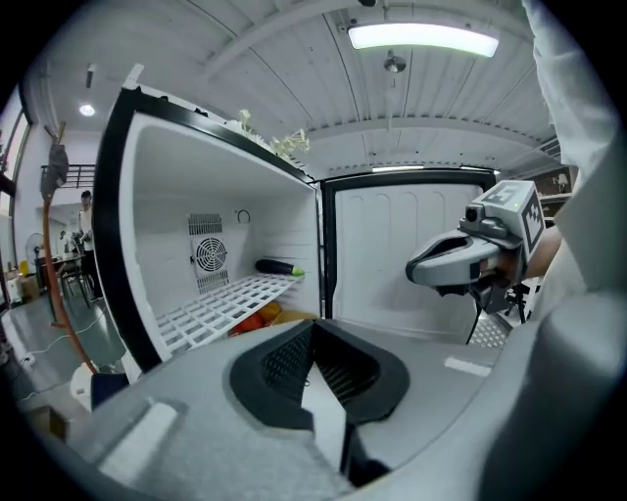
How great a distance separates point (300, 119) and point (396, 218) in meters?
2.805

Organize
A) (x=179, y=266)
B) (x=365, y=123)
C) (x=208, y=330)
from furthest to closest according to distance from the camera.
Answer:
(x=365, y=123), (x=179, y=266), (x=208, y=330)

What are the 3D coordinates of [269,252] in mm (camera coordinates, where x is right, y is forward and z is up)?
(-139, 460, -15)

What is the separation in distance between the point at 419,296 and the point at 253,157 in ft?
1.415

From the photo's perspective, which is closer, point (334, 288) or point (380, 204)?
point (380, 204)

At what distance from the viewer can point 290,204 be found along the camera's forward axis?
1.347ft

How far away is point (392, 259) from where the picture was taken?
1.069ft

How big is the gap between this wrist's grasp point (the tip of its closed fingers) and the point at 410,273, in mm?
109

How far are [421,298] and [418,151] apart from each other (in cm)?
412.9

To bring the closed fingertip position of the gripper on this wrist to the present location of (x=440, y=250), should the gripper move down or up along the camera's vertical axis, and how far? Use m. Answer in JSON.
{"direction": "up", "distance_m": 0.050}

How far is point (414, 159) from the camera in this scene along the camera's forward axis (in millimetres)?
3097

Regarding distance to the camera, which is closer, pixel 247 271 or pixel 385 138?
pixel 247 271

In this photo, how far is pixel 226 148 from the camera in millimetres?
136

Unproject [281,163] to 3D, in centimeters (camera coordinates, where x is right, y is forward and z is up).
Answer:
(-5.6, 23.8, 14.9)

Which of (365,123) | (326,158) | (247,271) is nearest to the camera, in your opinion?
(247,271)

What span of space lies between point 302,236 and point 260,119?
2463 mm

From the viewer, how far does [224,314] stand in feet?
0.727

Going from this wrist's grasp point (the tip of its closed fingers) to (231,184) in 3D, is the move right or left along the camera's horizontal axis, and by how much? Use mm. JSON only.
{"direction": "left", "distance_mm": 167}

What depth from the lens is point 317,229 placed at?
399 millimetres

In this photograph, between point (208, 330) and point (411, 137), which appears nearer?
point (208, 330)

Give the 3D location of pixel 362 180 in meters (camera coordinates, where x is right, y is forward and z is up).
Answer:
(0.115, 0.318, 0.158)

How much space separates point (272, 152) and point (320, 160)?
12.900ft

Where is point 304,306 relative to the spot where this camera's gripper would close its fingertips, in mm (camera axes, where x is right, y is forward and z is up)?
(-38, 339, -133)

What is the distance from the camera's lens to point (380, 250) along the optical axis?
0.336 meters

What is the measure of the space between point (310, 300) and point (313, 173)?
3672 mm

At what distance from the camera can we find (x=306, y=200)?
15.52 inches

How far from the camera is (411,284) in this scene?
0.308 metres
